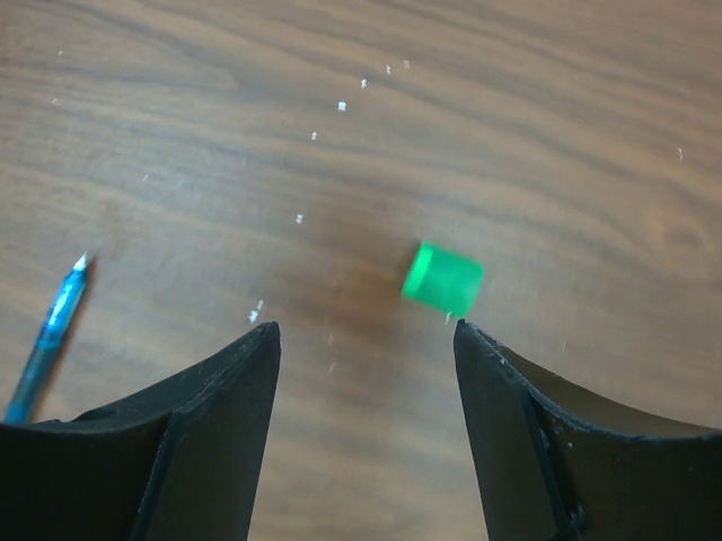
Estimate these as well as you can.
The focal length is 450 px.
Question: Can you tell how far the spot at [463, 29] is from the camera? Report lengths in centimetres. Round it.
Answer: about 20 centimetres

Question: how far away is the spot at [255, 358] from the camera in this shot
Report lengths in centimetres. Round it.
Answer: about 12 centimetres

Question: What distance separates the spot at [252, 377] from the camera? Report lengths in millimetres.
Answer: about 115 millimetres

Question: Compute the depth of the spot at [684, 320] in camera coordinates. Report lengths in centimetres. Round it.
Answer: about 22 centimetres

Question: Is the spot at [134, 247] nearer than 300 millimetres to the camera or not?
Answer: yep

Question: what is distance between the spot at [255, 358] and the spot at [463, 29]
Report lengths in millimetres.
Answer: about 171 millimetres

